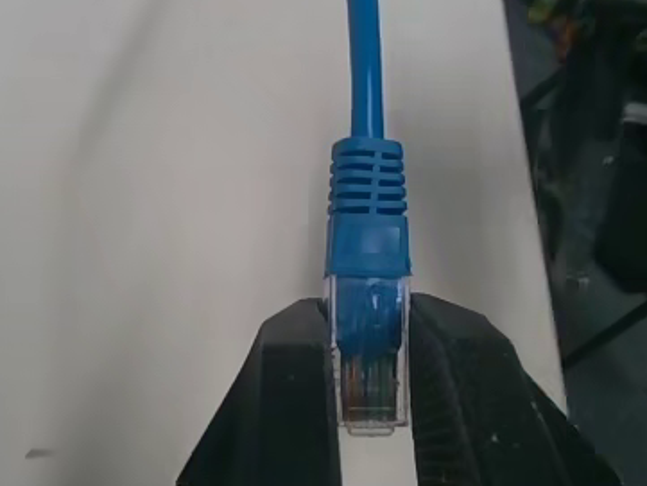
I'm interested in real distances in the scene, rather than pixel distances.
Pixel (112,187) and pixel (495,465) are 20 centimeters apart.
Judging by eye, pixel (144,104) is 28 centimeters from the camera.
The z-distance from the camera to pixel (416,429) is 9 centimeters.
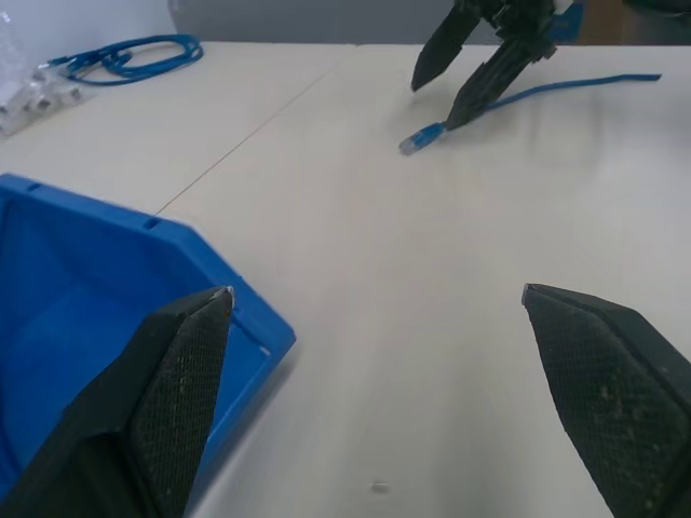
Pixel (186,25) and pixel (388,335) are 78 centimeters apart.
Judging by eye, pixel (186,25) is 76 centimeters from the camera.
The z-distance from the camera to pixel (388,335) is 21 centimeters.
